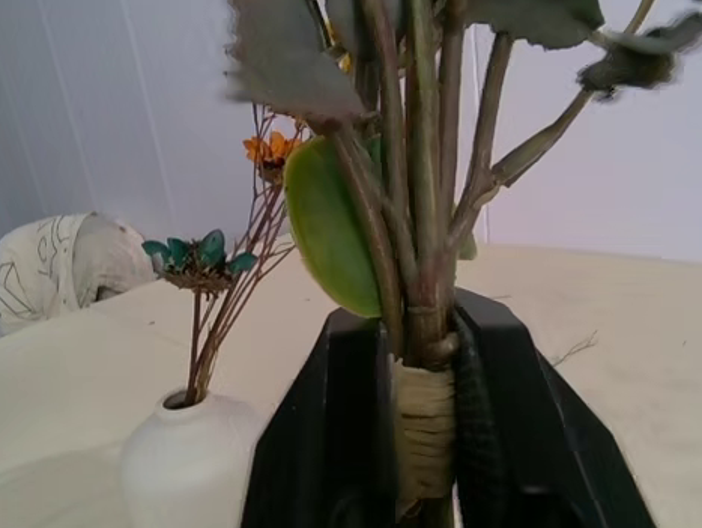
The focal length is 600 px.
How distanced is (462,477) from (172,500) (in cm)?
21.8

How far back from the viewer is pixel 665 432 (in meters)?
0.376

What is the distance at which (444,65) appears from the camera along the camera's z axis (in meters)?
0.083

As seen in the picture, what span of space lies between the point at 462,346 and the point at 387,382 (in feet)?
0.048

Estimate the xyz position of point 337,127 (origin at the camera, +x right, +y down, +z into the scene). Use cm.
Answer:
(-0.2, -1.8, 7.9)

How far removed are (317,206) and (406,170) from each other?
0.044 feet

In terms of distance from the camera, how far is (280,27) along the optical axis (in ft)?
0.253

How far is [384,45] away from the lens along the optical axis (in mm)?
80

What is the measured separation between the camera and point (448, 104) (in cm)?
8.3

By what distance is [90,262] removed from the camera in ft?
4.198

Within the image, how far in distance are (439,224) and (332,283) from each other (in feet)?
0.057

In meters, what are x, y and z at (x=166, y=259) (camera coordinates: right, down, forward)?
(-0.076, -0.002, 0.247)

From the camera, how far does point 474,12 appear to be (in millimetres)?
85

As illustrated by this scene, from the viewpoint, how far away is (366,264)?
0.085 metres

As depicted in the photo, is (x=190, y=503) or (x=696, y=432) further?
(x=696, y=432)

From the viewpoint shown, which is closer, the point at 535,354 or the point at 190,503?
the point at 535,354

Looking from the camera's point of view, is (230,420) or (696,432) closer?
(230,420)

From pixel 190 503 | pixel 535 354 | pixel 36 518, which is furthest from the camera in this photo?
pixel 36 518

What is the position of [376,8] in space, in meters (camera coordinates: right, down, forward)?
(0.003, -0.034, 0.079)

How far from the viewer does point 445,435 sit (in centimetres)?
8.1

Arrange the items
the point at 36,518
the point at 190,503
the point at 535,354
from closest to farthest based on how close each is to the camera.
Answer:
the point at 535,354 → the point at 190,503 → the point at 36,518

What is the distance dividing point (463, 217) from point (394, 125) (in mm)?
17
